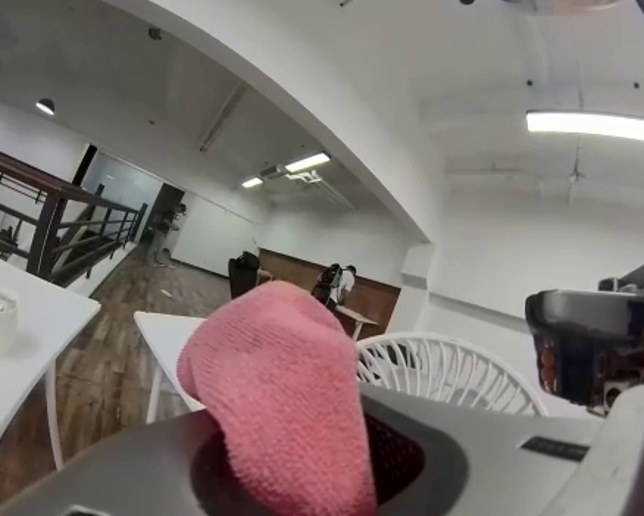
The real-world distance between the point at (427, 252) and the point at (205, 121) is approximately 5.10 m.
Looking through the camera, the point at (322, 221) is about 5.10 m away.
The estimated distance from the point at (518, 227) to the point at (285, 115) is 3.78 m.
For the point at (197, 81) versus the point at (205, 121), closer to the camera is the point at (197, 81).
